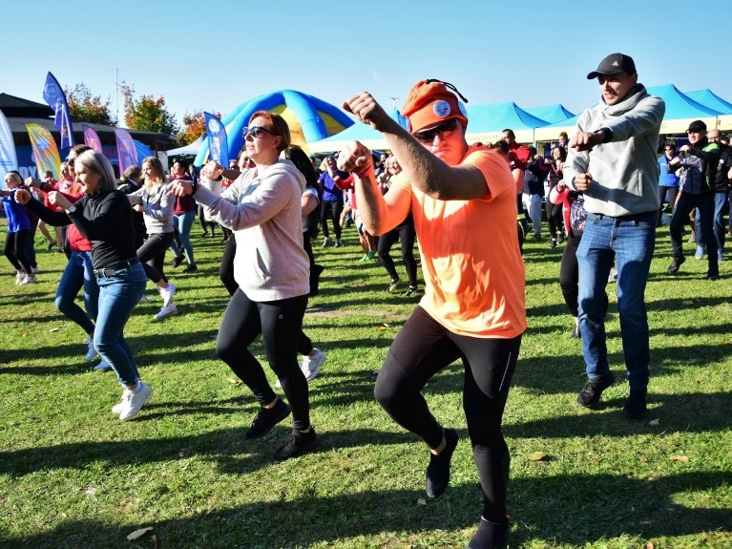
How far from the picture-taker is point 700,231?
32.5ft

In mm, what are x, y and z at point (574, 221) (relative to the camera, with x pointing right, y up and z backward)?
(1956, 494, -5769)

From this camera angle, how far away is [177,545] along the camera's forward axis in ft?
10.1

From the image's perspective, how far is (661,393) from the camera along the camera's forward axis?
468 centimetres

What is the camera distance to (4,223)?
86.2 ft

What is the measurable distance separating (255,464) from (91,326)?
10.6 ft

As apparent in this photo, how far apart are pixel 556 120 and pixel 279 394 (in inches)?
965

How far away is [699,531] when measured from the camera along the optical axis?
2973 millimetres

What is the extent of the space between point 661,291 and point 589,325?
14.9 ft

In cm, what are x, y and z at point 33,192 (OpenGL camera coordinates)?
(-549, 136, -1002)

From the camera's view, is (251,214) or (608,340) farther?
(608,340)

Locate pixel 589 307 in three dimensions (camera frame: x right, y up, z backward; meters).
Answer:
(1.60, -0.24, -4.40)

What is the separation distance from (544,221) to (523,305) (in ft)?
59.4

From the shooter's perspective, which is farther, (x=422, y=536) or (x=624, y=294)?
(x=624, y=294)

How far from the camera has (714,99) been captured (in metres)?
21.8

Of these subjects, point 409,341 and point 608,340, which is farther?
point 608,340

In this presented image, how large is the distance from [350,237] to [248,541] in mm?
14472

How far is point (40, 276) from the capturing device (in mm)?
12389

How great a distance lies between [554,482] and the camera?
3487 mm

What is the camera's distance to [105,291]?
15.4 feet

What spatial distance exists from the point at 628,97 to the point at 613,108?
0.38 feet

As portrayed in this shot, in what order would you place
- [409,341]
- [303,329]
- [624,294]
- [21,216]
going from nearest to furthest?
[409,341] → [624,294] → [303,329] → [21,216]

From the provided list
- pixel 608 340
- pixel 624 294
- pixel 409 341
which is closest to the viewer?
pixel 409 341
